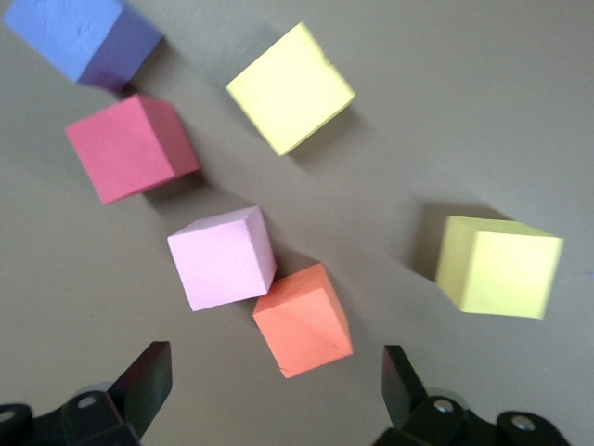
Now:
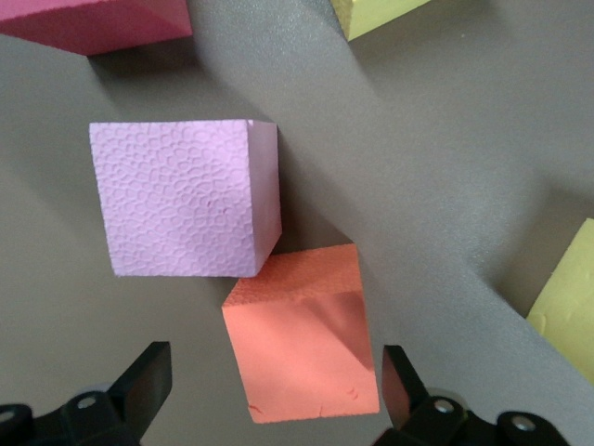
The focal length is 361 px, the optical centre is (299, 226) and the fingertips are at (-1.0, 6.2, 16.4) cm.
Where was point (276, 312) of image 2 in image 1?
[282, 310]
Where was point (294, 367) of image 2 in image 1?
[300, 339]
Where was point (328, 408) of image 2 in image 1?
[324, 358]
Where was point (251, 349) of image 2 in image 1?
[274, 334]
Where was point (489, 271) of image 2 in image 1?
[404, 259]
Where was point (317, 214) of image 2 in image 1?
[295, 250]
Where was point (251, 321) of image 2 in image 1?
[270, 318]
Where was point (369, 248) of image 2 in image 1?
[330, 262]
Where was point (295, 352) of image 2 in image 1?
[298, 330]
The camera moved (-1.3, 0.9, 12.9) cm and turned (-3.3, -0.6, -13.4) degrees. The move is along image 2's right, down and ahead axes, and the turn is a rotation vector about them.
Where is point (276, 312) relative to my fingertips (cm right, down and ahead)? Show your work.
Match in image 1: (282, 310)
Lens distortion: small
With the camera's turn undone = (282, 310) rotated by (3.3, 0.6, 13.4) degrees = (270, 283)
Shift in y = 283 - 312 = -29 px
Pixels from centre = 283 - 226 = 57 px
Depth = (focal length * move down - pixels from centre * move ahead) / shift = (361 * 0.9 - 57 * 12.9) / (-29) = (324.9 - 735.3) / (-29) = -410.4 / (-29) = 14.2 cm
Right of the camera = (x - centre x) * depth / focal length = (276 - 299) * 14.2 / 361 = -0.9 cm
Down from the camera = (y - centre y) * depth / focal length = (312 - 226) * 14.2 / 361 = 3.4 cm
From the fingertips = (right, down, depth) - fingertips = (-0.9, 3.4, 14.2) - (-1.0, 6.2, 16.4) = (0.1, -2.8, -2.2) cm
If I closed now, would that point be between the fingertips? no
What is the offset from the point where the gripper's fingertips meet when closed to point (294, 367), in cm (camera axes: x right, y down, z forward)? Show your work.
Match in image 1: (300, 339)
Lens distortion: small
With the camera's turn undone = (300, 339) rotated by (3.3, 0.6, 13.4) degrees = (280, 314)
Shift in y = 314 - 367 = -53 px
Pixels from centre = 314 - 226 = 88 px
Depth = (focal length * move down - pixels from centre * move ahead) / shift = (361 * 0.9 - 88 * 12.9) / (-53) = (324.9 - 1135.2) / (-53) = -810.3 / (-53) = 15.3 cm
Right of the camera = (x - centre x) * depth / focal length = (294 - 299) * 15.3 / 361 = -0.2 cm
Down from the camera = (y - centre y) * depth / focal length = (367 - 226) * 15.3 / 361 = 6.0 cm
From the fingertips = (right, down, depth) - fingertips = (-0.2, 6.0, 15.3) - (-1.0, 6.2, 16.4) = (0.8, -0.2, -1.1) cm
If I closed now, would that point be between the fingertips? yes
